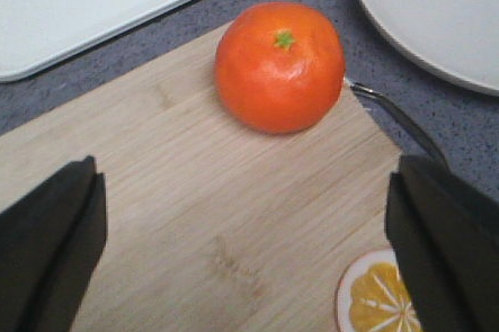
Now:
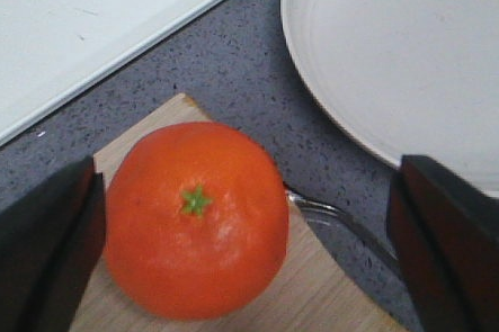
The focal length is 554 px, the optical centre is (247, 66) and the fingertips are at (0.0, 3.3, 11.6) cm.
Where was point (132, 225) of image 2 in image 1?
[240, 50]
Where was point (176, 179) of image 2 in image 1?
[272, 26]
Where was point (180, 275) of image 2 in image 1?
[271, 82]
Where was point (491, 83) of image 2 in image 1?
out of view
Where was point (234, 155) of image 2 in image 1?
[312, 18]
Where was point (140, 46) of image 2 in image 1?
out of view
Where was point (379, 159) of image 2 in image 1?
[418, 63]
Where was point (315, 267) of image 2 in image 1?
[358, 122]
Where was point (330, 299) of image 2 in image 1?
[367, 142]
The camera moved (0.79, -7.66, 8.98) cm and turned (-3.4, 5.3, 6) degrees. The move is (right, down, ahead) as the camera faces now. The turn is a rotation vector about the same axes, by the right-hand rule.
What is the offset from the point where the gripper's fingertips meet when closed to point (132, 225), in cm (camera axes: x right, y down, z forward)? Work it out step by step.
Match in image 1: (240, 50)
Lens distortion: small
Corrected for the turn = (240, 50) rotated by (3.4, -5.3, -6) degrees = (185, 20)
Parallax in y = 20 - 225 = -205 px
Pixels from centre = 20 - 66 = -46 px
Depth = (focal length * move down - pixels from centre * move ahead) / parallax = (554 * (-7.66) - (-46) * 8.98) / (-205) = (-4243.64 - (-413.08)) / (-205) = -3830.56 / (-205) = 18.7 cm
Right of the camera = (x - centre x) * depth / focal length = (132 - 247) * 18.7 / 554 = -3.9 cm
Down from the camera = (y - centre y) * depth / focal length = (225 - 66) * 18.7 / 554 = 5.4 cm
Offset = (right, down, depth) - fingertips = (-3.9, 5.4, 18.7) - (0.0, 3.3, 11.6) = (-3.9, 2.1, 7.1) cm
Would the fingertips close on that exact spot? no
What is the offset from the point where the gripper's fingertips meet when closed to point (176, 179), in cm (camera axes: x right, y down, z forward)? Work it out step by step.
Match in image 1: (272, 26)
Lens distortion: small
Corrected for the turn = (272, 26) rotated by (3.4, -5.3, -6) degrees = (215, -7)
Parallax in y = -7 - 179 = -186 px
Pixels from centre = -7 - 66 = -73 px
Depth = (focal length * move down - pixels from centre * move ahead) / parallax = (554 * (-7.66) - (-73) * 8.98) / (-186) = (-4243.64 - (-655.54)) / (-186) = -3588.1 / (-186) = 19.3 cm
Right of the camera = (x - centre x) * depth / focal length = (176 - 247) * 19.3 / 554 = -2.5 cm
Down from the camera = (y - centre y) * depth / focal length = (179 - 66) * 19.3 / 554 = 3.9 cm
Offset = (right, down, depth) - fingertips = (-2.5, 3.9, 19.3) - (0.0, 3.3, 11.6) = (-2.5, 0.6, 7.7) cm
Would the fingertips close on that exact spot? no
